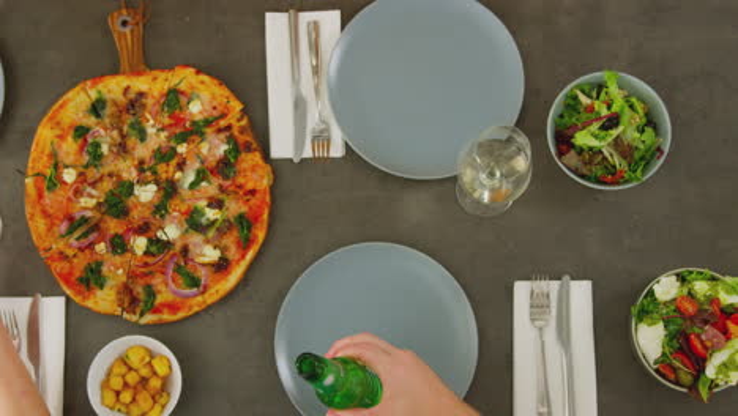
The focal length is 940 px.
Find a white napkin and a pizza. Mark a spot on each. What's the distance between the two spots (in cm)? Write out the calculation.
White napkin: at (284, 81), depth ~ 131.7 cm
Pizza: at (149, 193), depth ~ 130.6 cm
Offset in the image plane ~ 24.4 cm
Depth offset = 131.7 - 130.6 = 1.1 cm
Distance = sqrt(offset in the image plane**2 + depth offset**2) = sqrt(24.4**2 + 1.1**2) = 24.4 cm
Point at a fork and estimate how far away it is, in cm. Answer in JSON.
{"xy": [317, 71], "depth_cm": 130.7}
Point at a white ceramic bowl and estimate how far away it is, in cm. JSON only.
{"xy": [633, 90], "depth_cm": 124.8}
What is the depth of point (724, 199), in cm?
130.0
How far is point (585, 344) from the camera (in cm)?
125.9
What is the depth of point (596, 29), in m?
1.335
